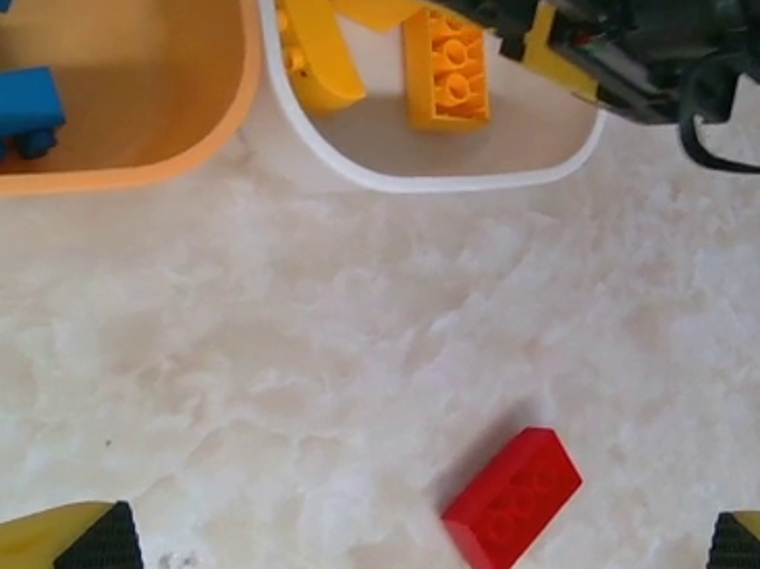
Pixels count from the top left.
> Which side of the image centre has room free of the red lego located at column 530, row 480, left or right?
Left
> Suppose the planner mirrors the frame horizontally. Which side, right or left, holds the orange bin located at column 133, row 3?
Right
